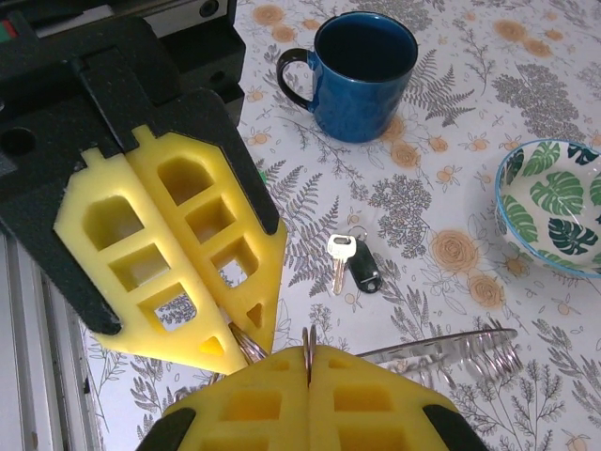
Horizontal move in the image needed to bring the green-leaf patterned bowl at 554,201 to the blue mug: left.
With the green-leaf patterned bowl at 554,201 as the reference, the keys lies to the left in the picture.
The blue mug is the target; the vertical direction the keys needs to travel in the image is up.
Vertical direction in the photo, the green-leaf patterned bowl at 554,201 to the blue mug: up.
